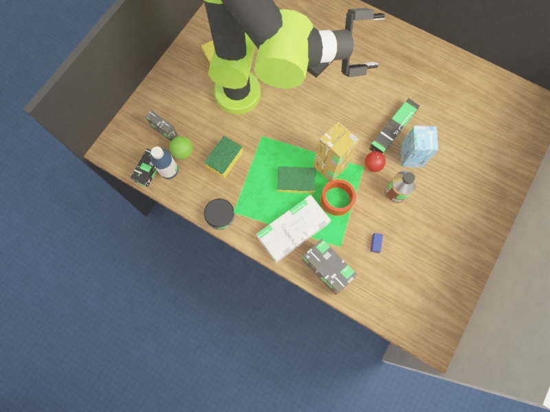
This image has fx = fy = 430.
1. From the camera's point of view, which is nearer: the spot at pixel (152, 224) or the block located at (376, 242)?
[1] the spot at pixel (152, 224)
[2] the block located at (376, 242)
[2]
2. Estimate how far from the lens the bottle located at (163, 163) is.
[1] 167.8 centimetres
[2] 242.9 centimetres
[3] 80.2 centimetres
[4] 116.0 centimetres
[4]
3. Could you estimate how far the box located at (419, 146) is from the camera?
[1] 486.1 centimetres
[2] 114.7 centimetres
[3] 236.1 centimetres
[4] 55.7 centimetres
[2]
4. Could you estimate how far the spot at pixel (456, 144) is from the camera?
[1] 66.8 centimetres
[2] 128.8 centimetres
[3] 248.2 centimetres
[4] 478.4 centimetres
[2]
